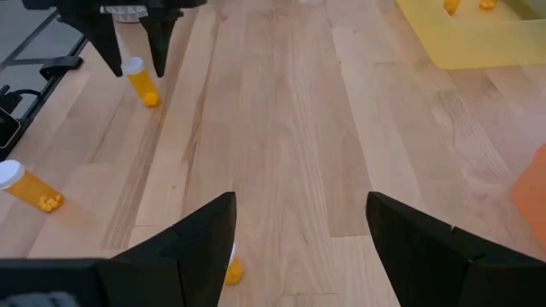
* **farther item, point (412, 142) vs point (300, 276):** point (412, 142)
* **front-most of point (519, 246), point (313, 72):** point (519, 246)
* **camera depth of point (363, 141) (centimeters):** 30.9
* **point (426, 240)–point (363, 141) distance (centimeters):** 25.0
